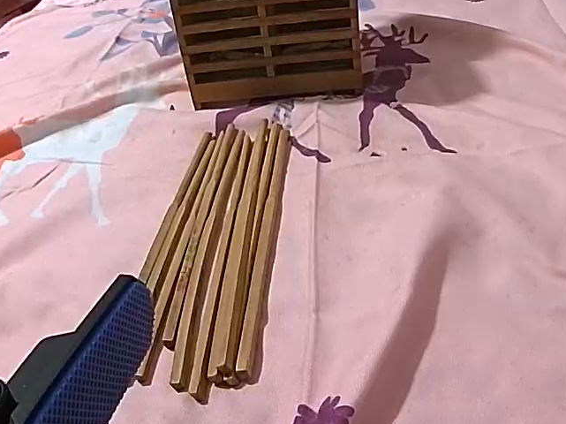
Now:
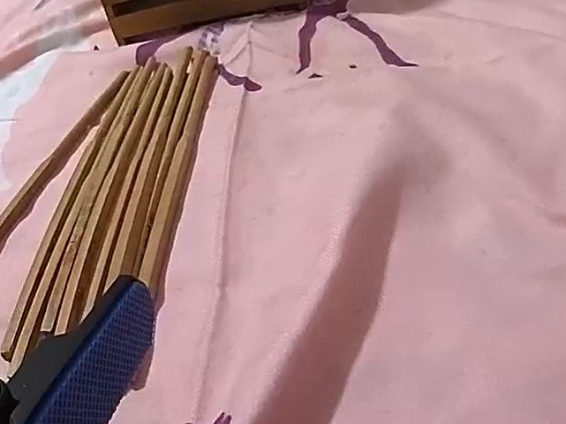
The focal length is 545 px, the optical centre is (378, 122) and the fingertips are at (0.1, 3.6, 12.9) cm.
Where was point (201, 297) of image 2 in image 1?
[299, 319]
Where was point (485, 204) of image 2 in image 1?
[509, 263]
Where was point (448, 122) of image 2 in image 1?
[483, 201]
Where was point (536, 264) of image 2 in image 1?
[546, 306]
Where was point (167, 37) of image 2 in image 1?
[242, 107]
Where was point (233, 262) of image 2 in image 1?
[323, 295]
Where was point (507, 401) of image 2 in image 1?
[528, 394]
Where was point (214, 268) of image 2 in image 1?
[308, 298]
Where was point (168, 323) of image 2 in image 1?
[272, 337]
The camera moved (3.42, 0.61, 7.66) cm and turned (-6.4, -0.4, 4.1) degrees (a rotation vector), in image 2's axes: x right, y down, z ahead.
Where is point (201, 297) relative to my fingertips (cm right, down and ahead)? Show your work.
Match in image 1: (299, 319)
Lens distortion: too large to triangulate
Estimated depth ≈ 18.1 cm
Right of the camera ≈ -6.4 cm
Down from the camera ≈ 6.3 cm
Offset = (right, down, depth) − fingertips = (-6.4, 6.3, 18.1) − (0.1, 3.6, 12.9) = (-6.5, 2.7, 5.2) cm
Between the fingers? no
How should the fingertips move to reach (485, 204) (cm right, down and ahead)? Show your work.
Match in image 1: (509, 263)
Lens distortion: too large to triangulate
Estimated depth ≈ 20.2 cm
Right of the camera = (x − centre x) × depth / focal length = (485 − 378) × 20.2 / 545 = 4.0 cm
Down from the camera = (y − centre y) × depth / focal length = (204 − 122) × 20.2 / 545 = 3.0 cm
Offset = (right, down, depth) − fingertips = (4.0, 3.0, 20.2) − (0.1, 3.6, 12.9) = (3.9, -0.6, 7.3) cm
Between the fingers? no
